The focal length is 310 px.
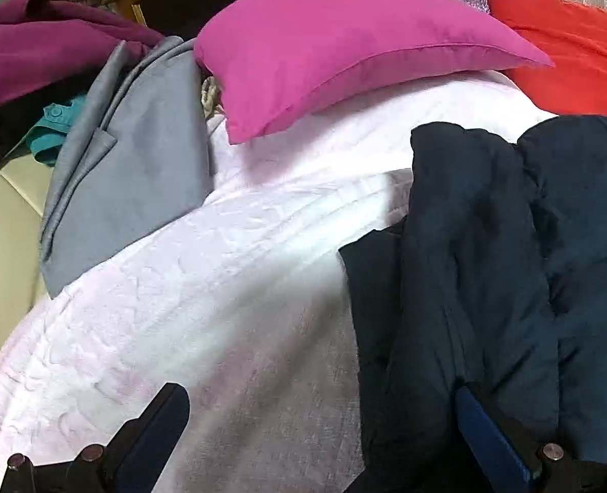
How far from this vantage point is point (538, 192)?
0.497 feet

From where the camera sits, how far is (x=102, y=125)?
383 millimetres

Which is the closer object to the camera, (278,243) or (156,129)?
(278,243)

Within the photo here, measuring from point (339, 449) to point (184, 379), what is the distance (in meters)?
0.111

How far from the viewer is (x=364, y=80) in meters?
0.281

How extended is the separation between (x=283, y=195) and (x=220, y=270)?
0.398ft

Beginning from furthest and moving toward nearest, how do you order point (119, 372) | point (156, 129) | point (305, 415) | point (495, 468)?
1. point (156, 129)
2. point (119, 372)
3. point (305, 415)
4. point (495, 468)

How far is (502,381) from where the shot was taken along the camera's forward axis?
0.319 ft

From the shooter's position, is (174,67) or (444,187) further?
(174,67)

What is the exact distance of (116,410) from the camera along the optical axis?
172mm

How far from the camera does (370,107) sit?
35.7 cm

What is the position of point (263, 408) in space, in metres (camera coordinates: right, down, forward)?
(-0.023, 0.089, 0.157)

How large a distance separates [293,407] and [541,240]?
16.3 cm

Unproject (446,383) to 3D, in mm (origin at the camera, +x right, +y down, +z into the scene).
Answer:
(54, 50, 101)

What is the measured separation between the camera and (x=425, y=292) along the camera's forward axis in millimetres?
130

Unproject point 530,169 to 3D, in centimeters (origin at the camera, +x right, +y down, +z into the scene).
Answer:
(15.0, -5.9, 16.7)

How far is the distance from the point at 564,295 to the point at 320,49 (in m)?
0.277

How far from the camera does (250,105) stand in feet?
0.873

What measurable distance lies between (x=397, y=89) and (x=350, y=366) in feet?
1.104

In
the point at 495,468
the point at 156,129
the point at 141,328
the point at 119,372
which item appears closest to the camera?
the point at 495,468

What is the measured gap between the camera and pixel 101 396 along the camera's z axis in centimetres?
17.8

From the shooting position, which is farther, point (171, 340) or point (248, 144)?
point (248, 144)

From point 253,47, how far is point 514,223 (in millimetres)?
285
